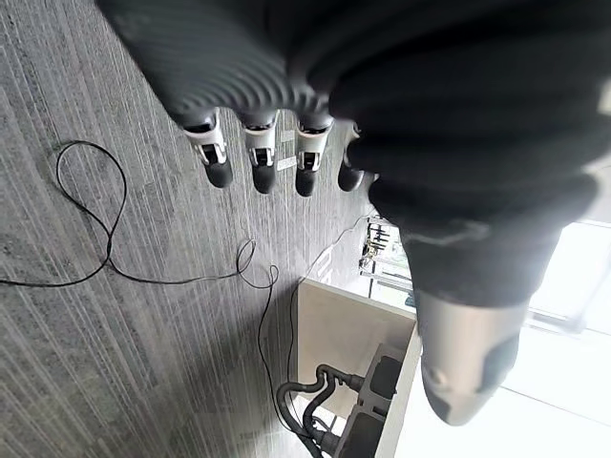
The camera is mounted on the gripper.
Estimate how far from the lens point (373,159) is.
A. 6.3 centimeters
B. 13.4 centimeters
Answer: A.
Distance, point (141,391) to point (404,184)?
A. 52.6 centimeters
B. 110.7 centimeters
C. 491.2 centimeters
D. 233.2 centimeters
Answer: B.
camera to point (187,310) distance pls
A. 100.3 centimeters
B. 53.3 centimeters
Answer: A.
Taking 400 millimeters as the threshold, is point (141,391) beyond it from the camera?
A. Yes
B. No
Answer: A.
